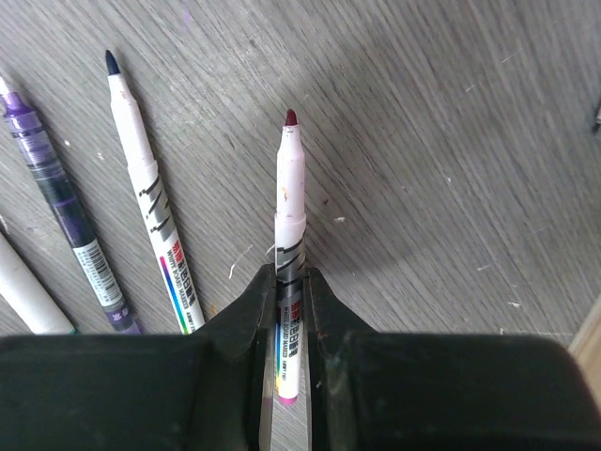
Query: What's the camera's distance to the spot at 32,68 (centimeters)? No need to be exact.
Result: 12 cm.
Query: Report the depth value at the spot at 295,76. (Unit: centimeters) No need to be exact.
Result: 12 cm.
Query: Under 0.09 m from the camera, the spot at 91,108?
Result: No.
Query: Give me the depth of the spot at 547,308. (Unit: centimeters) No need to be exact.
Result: 16 cm.
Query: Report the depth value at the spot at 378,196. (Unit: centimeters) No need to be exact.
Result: 14 cm.
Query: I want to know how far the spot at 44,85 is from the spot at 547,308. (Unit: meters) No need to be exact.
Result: 0.21 m.
